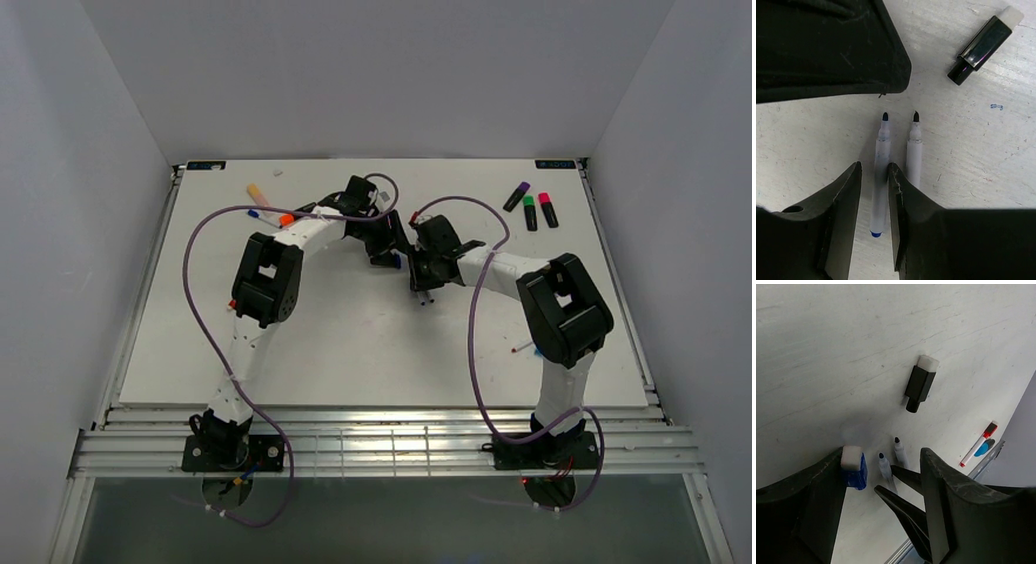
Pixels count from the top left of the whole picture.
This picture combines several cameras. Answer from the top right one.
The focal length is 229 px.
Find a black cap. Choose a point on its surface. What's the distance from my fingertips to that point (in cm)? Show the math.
Where the fingertips would meet: at (874, 168), depth: about 14.9 cm
Black cap: at (984, 43), depth: about 10.8 cm
Ahead = object depth - fingertip depth = 10.8 - 14.9 = -4.1 cm
Right of the fingertips: about 5.4 cm
Down from the fingertips: about -6.4 cm
Distance = sqrt(ahead^2 + right^2 + down^2) = sqrt((-4.1)^2 + 5.4^2 + (-6.4)^2) = 9.3 cm
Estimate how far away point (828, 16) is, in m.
0.063
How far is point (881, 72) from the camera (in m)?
0.081
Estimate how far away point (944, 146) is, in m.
0.139
